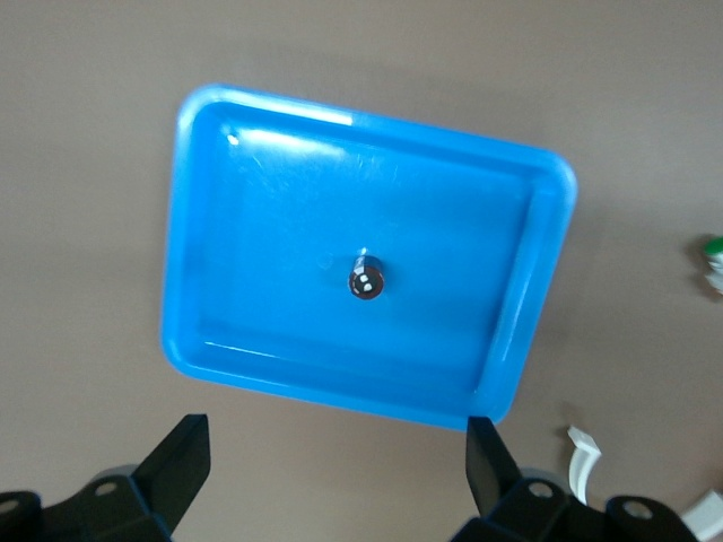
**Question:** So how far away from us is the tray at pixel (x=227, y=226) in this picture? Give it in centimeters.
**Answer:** 40.2 centimetres

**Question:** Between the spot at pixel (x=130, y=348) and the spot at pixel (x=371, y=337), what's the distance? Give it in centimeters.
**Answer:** 24.1 centimetres

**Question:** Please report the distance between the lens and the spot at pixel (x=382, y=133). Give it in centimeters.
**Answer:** 35.4 centimetres

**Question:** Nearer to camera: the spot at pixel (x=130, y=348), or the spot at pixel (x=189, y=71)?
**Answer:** the spot at pixel (x=189, y=71)

